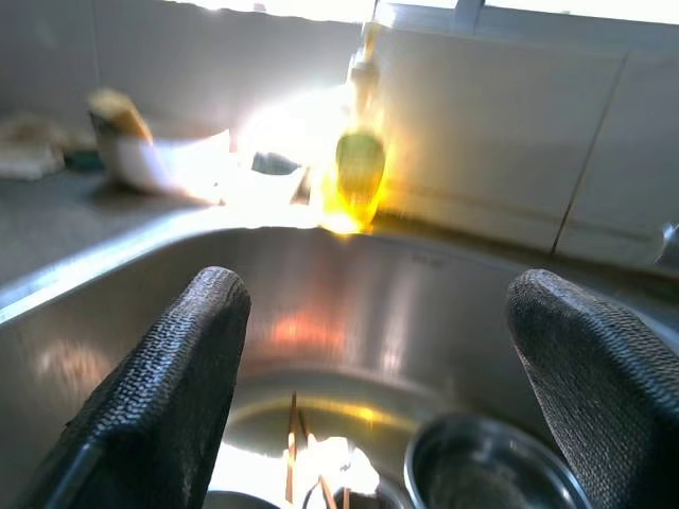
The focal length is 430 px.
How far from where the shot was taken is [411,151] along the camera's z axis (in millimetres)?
464

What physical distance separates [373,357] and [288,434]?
121 millimetres

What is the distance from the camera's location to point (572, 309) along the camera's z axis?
0.261 feet

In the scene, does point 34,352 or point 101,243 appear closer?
point 34,352

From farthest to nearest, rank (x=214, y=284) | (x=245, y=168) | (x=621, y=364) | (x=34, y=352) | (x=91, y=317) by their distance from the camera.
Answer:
(x=245, y=168)
(x=91, y=317)
(x=34, y=352)
(x=214, y=284)
(x=621, y=364)

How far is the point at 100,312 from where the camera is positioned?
0.299 metres

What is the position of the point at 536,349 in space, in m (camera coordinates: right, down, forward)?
(0.041, 0.021, 0.091)

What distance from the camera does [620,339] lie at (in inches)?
2.69

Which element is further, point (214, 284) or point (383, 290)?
point (383, 290)

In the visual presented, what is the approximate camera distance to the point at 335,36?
444 mm

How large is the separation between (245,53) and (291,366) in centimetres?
35.3

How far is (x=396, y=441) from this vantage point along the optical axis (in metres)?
0.452

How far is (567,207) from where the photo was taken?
0.435 meters

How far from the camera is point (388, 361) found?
0.477 m

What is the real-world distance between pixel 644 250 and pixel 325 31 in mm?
393

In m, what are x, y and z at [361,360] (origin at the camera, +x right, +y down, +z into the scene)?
(0.021, 0.123, 0.480)

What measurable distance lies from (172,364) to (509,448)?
1.442ft

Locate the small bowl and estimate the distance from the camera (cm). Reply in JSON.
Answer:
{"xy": [488, 467], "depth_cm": 41.4}
